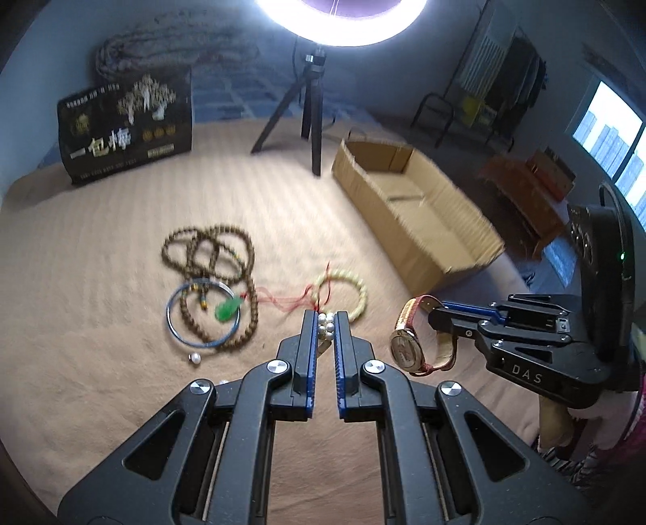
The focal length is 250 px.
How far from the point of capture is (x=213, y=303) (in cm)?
21.5

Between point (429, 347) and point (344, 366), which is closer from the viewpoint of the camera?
point (344, 366)

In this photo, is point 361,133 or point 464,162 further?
point 464,162

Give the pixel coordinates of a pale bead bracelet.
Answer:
(355, 295)

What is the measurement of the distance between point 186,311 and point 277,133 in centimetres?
39.3

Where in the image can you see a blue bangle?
[174, 323]

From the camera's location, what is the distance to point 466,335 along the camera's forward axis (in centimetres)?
14.4

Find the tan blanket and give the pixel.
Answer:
(101, 263)

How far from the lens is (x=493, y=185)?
1371 millimetres

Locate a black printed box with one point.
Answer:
(125,129)

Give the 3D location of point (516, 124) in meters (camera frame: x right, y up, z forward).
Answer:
(1.872, 1.271, 1.623)

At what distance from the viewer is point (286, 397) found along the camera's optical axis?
6.9cm

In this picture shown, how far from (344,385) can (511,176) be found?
1.76 meters

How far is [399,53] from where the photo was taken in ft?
4.43

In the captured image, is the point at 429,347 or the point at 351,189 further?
the point at 351,189

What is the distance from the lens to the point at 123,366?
148mm

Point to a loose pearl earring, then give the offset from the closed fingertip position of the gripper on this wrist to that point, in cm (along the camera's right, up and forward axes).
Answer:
[196, 358], offset (-10.7, -5.2, 4.5)

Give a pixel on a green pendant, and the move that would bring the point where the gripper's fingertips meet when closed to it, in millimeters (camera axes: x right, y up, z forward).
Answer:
(228, 309), offset (-86, -15, 81)

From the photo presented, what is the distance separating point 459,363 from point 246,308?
0.789 feet

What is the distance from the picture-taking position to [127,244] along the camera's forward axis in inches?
8.71

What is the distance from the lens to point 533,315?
13.3 centimetres

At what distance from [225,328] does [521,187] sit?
173.6 cm

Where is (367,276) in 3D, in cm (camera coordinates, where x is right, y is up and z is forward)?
(5.0, -2.4, 28.2)
